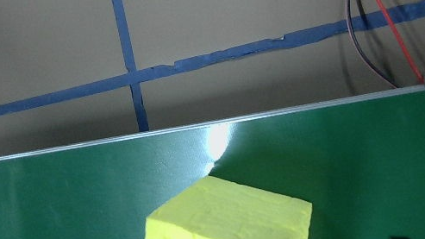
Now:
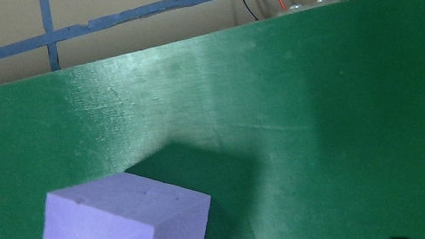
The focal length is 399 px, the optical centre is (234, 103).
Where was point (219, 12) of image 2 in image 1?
[324, 55]
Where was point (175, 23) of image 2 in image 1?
[273, 66]
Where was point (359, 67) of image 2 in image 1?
out of view
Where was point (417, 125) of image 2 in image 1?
out of view
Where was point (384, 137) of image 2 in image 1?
out of view
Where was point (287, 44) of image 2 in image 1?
out of view
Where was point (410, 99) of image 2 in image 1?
out of view
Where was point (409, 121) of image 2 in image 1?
out of view
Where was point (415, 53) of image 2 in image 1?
out of view
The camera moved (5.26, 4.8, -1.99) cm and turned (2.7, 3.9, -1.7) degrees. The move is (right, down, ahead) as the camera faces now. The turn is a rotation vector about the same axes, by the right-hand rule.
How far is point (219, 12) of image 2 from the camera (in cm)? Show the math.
Same point in image 1: (324, 55)
Lens distortion: small
Without the rotation = (324, 55) rotated by (-2.7, -3.9, 1.7) degrees = (297, 77)
Disparity in x = 297 − 219 = 78 px
Pixels from centre = 297 − 234 = 63 px
Depth = (focal length × move right − pixels from centre × move ahead) / disparity = (399 × 5.26 − 63 × (-1.99)) / 78 = (2098.74 − (-125.37)) / 78 = 2224.11 / 78 = 28.5 cm
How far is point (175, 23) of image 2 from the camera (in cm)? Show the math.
Same point in image 1: (273, 66)
Lens distortion: small
Without the rotation = (273, 66) rotated by (-2.7, -3.9, 1.7) degrees = (246, 86)
Disparity in x = 246 − 175 = 71 px
Pixels from centre = 246 − 234 = 12 px
Depth = (focal length × move right − pixels from centre × move ahead) / disparity = (399 × 5.26 − 12 × (-1.99)) / 71 = (2098.74 − (-23.88)) / 71 = 2122.62 / 71 = 29.9 cm
